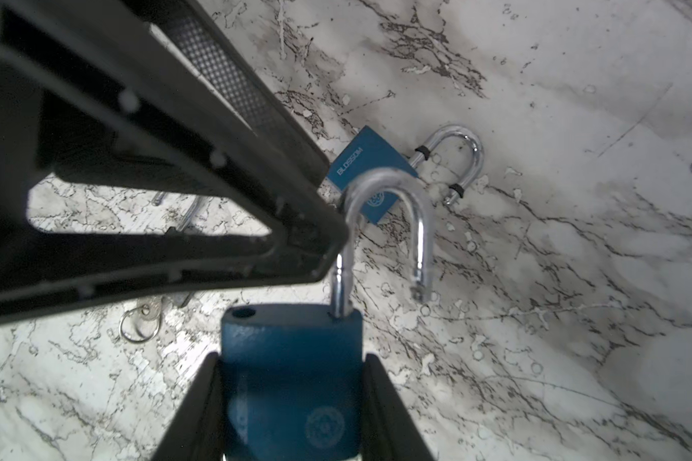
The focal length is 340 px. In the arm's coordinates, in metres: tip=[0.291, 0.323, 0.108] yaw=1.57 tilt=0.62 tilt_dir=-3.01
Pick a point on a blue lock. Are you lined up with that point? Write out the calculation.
Blue lock: pixel (289, 383)
Where the gripper would land, going straight down: (295, 374)
Error right in the image ≈ 0.000 m
Error up in the image ≈ 0.003 m
Image right, in the arm's axes = (cos(yaw), sin(yaw)) = (cos(1.57), sin(1.57)) = (0.001, 1.000)
Image up, in the arm's axes = (-sin(yaw), cos(yaw)) = (-1.000, 0.001)
Move = error right * image right + error up * image up = 0.000 * (0.001, 1.000) + 0.003 * (-1.000, 0.001) = (-0.003, 0.000) m
New position = tip + move = (0.291, 0.323) + (-0.003, 0.000) = (0.288, 0.323) m
Distance to move = sqrt((-0.003)^2 + 0.000^2) = 0.003 m
Lined up (within 0.02 m)? 0.003 < 0.02, so yes
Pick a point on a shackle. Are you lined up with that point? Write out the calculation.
Shackle: pixel (387, 204)
Where the gripper would land, going straight down: (295, 374)
Error right in the image ≈ 0.042 m
Error up in the image ≈ 0.051 m
Image right, in the arm's axes = (cos(yaw), sin(yaw)) = (cos(1.57), sin(1.57)) = (0.001, 1.000)
Image up, in the arm's axes = (-sin(yaw), cos(yaw)) = (-1.000, 0.001)
Move = error right * image right + error up * image up = 0.042 * (0.001, 1.000) + 0.051 * (-1.000, 0.001) = (-0.051, 0.042) m
New position = tip + move = (0.291, 0.323) + (-0.051, 0.042) = (0.240, 0.365) m
Distance to move = sqrt((-0.051)^2 + 0.042^2) = 0.066 m
Lined up (within 0.02 m)? 0.066 >= 0.02, so no
